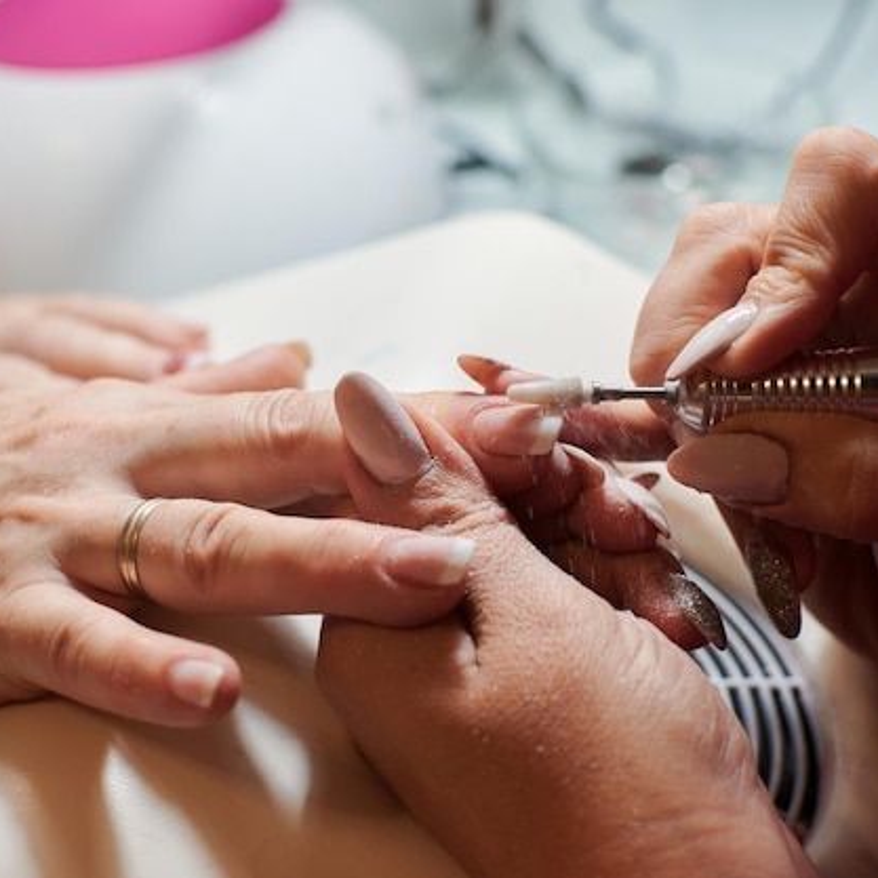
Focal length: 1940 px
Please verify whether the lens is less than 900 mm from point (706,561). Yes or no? Yes
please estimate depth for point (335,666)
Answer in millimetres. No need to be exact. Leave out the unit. 332
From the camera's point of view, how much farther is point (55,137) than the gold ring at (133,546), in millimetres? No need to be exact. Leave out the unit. 264
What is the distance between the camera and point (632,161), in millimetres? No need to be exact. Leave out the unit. 655
